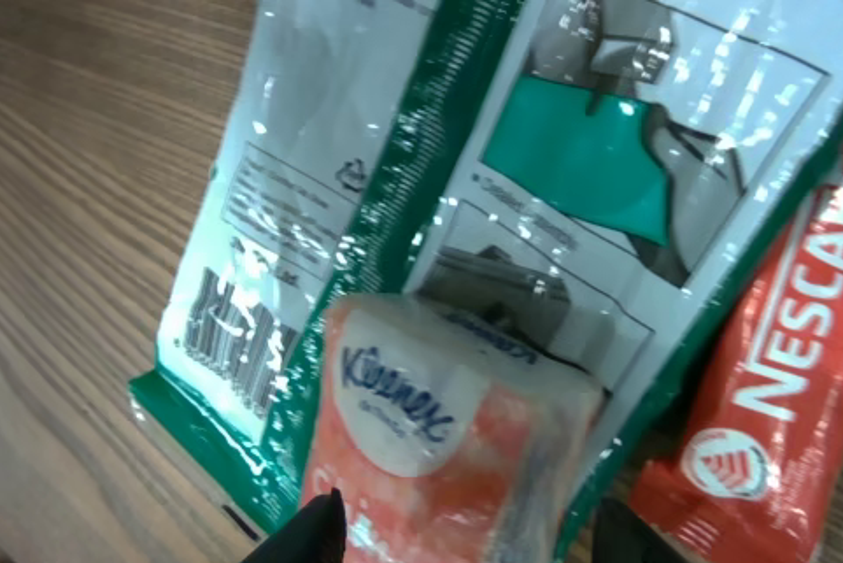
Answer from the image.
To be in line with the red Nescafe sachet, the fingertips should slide 6 cm to the right.
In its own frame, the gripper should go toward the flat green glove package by 1 cm to the left and 5 cm up.
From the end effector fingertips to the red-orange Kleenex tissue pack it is 1 cm.
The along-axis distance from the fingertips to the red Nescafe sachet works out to 1 cm.
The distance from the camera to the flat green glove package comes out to 12 cm.
